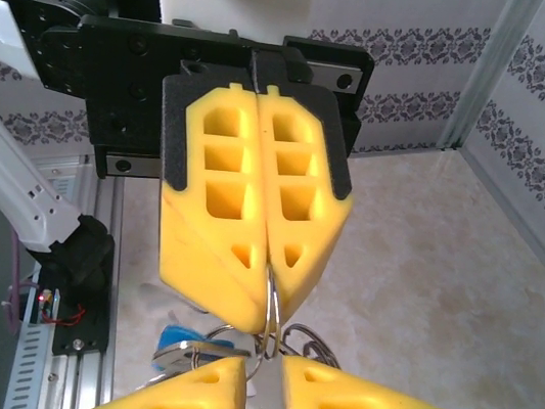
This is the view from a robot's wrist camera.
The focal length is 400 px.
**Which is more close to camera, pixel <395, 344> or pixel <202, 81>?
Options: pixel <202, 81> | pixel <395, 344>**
pixel <202, 81>

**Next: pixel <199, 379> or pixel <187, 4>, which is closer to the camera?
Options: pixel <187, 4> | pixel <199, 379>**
pixel <199, 379>

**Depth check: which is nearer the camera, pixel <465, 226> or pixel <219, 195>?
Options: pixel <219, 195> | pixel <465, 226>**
pixel <219, 195>

